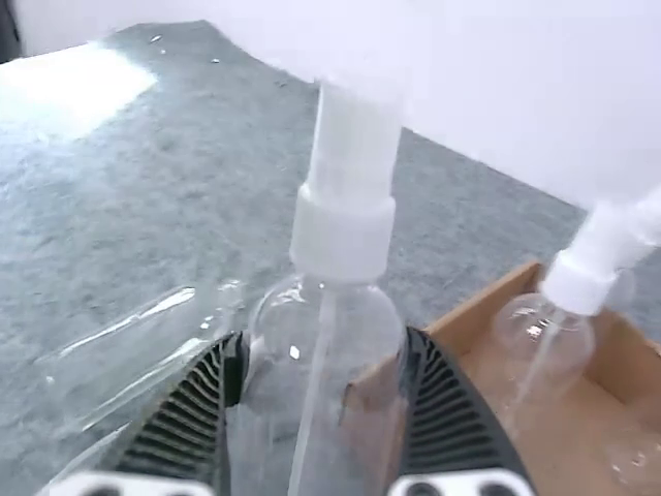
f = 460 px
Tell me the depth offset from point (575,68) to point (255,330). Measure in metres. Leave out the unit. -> -0.312
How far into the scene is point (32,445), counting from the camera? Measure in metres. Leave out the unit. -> 0.241
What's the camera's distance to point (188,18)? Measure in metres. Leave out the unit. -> 0.703
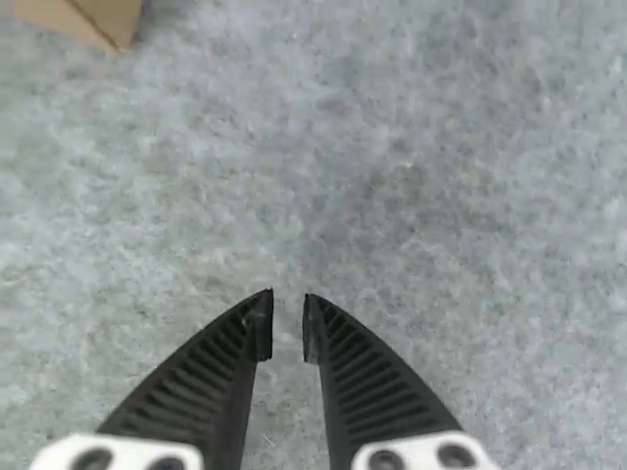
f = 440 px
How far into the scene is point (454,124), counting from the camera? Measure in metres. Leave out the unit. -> 0.155
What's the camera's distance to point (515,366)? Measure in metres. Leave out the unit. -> 0.171
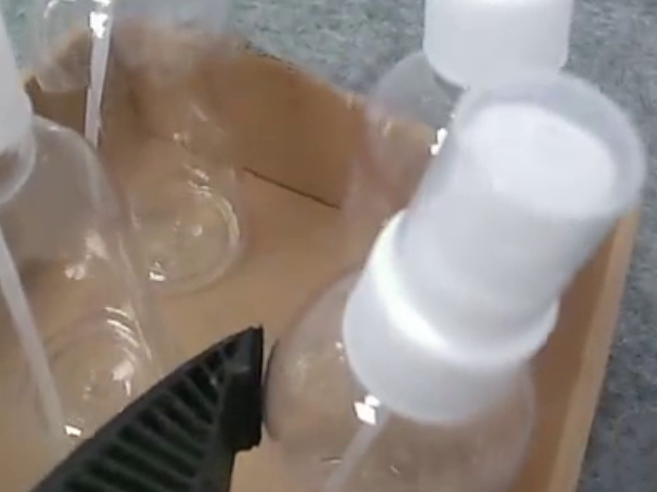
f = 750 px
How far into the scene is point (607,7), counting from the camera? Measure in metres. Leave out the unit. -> 0.295
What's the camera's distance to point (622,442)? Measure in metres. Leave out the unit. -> 0.213
